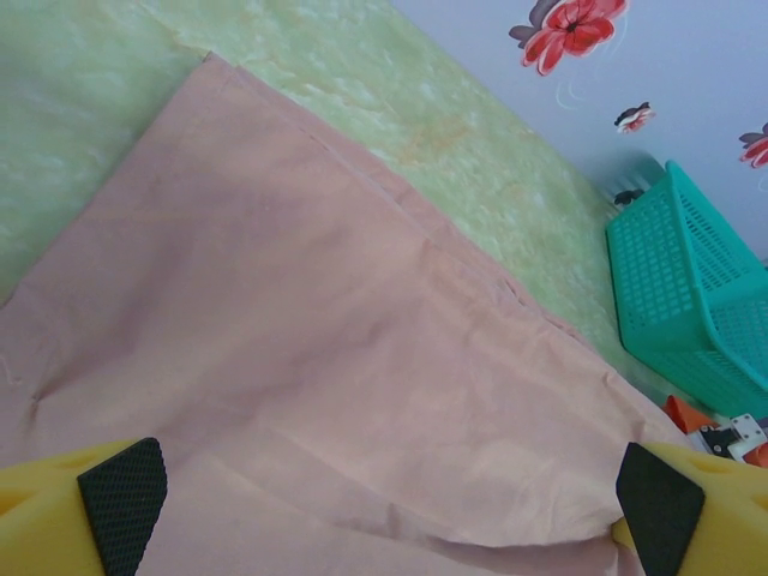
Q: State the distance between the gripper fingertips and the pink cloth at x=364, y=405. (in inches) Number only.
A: 8.0
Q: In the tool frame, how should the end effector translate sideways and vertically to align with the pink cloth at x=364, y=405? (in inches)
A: left: 0.6, down: 5.3
